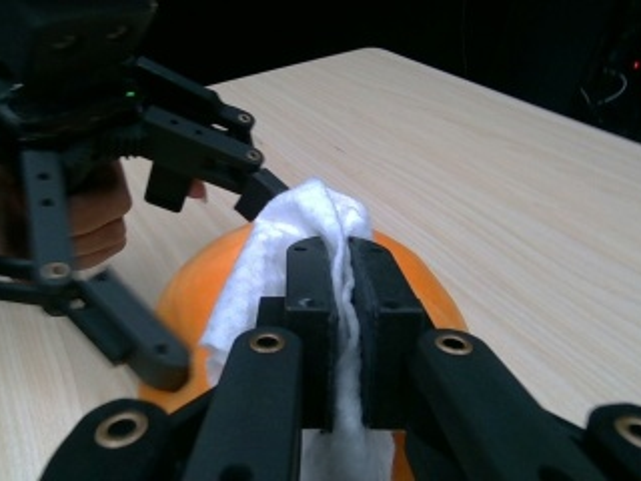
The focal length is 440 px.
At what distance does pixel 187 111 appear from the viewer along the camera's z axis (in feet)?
0.592

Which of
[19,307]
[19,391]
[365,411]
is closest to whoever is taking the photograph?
[365,411]

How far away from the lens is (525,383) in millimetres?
244

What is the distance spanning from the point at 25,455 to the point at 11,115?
6.53 inches

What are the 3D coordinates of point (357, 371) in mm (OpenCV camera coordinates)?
(7, 24, 82)

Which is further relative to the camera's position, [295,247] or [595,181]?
[595,181]

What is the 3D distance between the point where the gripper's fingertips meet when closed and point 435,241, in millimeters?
237

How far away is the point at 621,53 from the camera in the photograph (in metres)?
1.529

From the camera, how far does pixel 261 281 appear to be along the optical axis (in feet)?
0.324

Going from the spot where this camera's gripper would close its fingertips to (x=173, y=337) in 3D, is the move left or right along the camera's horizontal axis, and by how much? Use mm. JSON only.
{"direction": "left", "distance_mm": 42}

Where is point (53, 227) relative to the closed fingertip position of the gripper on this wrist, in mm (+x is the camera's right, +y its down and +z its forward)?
(-78, -10, 7)

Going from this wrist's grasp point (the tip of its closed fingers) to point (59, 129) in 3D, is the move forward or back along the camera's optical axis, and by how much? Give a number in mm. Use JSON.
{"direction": "forward", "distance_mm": 22}

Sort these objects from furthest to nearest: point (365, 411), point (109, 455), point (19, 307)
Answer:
point (19, 307) > point (365, 411) > point (109, 455)

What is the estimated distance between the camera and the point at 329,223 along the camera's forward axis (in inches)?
4.07

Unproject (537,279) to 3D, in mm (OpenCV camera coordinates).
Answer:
(148, 27, 307)

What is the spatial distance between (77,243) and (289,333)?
0.152 meters

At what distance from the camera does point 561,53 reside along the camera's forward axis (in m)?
1.436

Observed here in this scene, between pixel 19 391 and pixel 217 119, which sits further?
pixel 19 391

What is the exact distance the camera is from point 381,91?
55.1 centimetres

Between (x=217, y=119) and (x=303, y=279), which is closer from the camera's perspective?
(x=303, y=279)

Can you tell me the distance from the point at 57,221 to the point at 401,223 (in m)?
0.265

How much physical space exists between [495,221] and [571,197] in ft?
0.276

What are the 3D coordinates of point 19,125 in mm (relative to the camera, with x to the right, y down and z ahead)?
(-93, -36, 128)

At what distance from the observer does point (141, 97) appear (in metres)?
0.158

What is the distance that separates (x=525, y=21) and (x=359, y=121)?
125.9 centimetres

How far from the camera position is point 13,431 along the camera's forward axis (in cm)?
20.6

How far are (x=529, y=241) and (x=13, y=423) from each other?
1.150 feet
